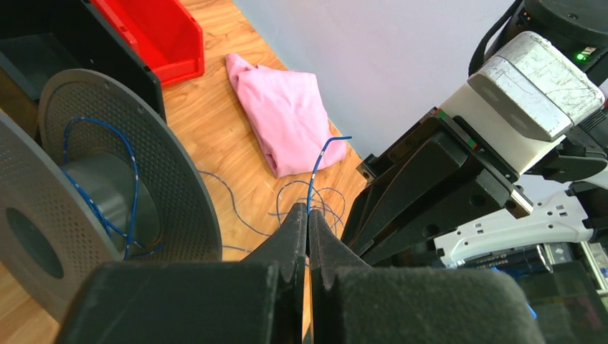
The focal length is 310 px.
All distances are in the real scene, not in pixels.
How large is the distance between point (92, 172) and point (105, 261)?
8.7cm

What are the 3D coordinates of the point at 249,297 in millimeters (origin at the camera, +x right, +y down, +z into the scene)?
(-6, 13, 32)

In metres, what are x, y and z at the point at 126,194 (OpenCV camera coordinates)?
(-0.126, 0.013, 0.212)

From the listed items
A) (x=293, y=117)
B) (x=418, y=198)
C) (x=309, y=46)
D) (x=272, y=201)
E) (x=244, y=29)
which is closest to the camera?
(x=418, y=198)

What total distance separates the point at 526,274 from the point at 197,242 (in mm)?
839

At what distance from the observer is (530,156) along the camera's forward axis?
162mm

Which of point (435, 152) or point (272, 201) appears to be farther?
point (272, 201)

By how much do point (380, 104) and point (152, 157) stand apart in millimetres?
633

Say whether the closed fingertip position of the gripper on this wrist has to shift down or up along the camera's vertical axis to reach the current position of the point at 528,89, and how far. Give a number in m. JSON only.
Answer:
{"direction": "up", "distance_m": 0.052}

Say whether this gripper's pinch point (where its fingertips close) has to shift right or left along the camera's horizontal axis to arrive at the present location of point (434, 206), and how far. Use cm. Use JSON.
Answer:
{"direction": "right", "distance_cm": 7.3}

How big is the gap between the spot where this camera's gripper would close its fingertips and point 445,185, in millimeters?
86

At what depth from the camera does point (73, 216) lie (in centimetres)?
14.5

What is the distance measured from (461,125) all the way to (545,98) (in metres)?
0.05

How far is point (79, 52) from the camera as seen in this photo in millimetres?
358

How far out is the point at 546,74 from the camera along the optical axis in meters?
0.12

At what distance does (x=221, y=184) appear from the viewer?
1.447ft

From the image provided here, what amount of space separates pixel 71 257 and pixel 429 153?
0.673ft

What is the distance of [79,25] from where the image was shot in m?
0.34

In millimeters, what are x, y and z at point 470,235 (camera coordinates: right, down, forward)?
(243, 91, 464)

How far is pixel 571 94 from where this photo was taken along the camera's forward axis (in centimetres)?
11.7

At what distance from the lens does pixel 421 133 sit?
0.594ft

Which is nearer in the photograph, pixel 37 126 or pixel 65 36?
pixel 37 126

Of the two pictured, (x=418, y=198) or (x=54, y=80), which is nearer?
(x=418, y=198)

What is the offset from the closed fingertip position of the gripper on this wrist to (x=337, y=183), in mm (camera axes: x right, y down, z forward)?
(58, -1, 494)

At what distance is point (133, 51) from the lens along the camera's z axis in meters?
0.34

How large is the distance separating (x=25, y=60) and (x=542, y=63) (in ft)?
1.49

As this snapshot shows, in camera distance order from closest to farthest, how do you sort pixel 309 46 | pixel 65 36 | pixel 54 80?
pixel 54 80, pixel 65 36, pixel 309 46
